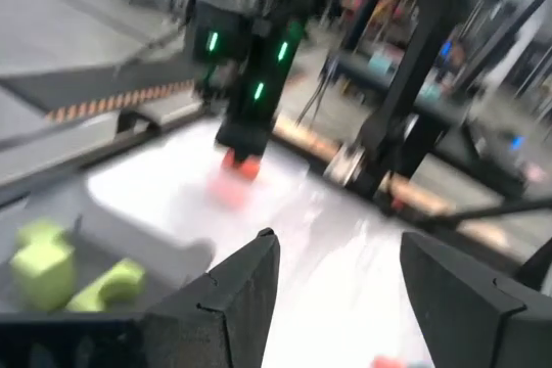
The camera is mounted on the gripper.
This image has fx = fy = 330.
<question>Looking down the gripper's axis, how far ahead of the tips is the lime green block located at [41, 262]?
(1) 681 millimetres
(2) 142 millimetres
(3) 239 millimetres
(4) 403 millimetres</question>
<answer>(2)</answer>
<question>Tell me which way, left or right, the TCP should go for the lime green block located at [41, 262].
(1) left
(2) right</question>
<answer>(1)</answer>
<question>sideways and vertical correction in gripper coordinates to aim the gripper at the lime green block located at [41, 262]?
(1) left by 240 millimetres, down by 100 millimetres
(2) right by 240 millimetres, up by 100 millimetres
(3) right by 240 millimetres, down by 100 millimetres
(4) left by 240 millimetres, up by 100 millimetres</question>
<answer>(1)</answer>
